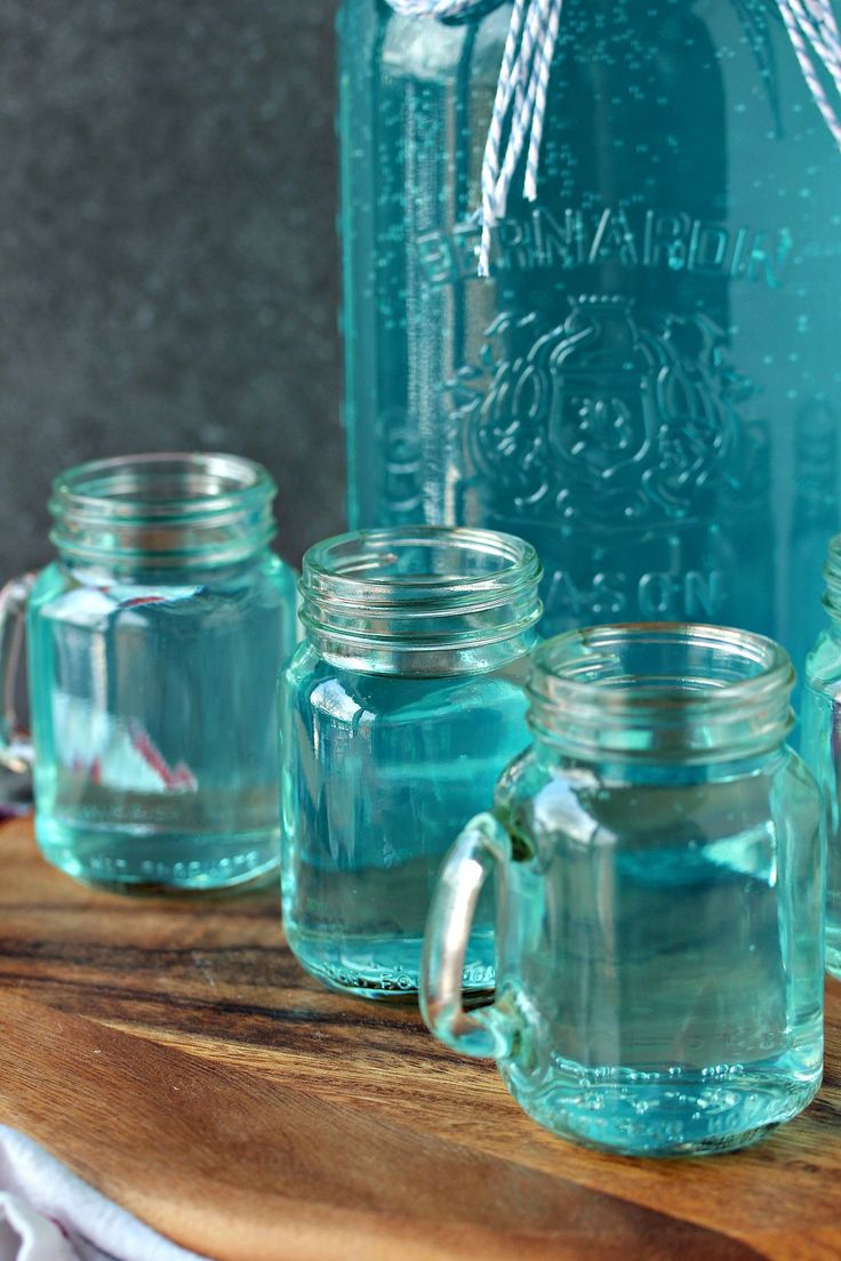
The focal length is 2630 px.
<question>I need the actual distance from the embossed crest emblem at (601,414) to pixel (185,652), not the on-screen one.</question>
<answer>approx 9.2 cm</answer>
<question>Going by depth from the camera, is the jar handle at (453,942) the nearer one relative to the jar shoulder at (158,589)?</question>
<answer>Yep.</answer>
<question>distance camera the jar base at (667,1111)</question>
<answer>That's 41.3 cm.</answer>
